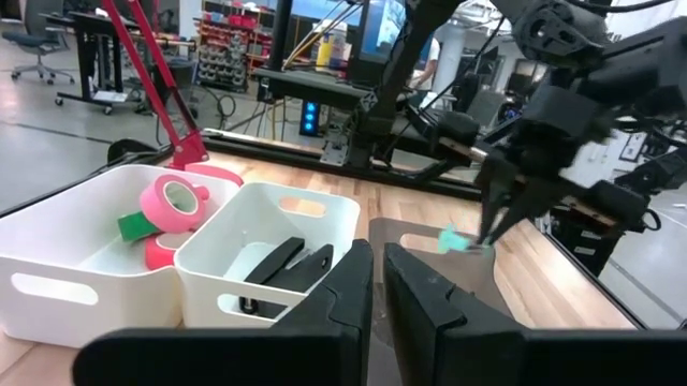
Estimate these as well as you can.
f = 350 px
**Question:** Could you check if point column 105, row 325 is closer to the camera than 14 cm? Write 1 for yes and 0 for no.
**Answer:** 0

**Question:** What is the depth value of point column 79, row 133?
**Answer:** About 290.1 cm.

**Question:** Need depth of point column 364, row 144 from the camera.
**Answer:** About 73.9 cm.

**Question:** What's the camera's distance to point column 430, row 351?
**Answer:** About 6.4 cm.

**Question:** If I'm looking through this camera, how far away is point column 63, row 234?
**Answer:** About 31.9 cm.

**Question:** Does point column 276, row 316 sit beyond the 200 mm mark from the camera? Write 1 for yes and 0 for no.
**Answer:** 1

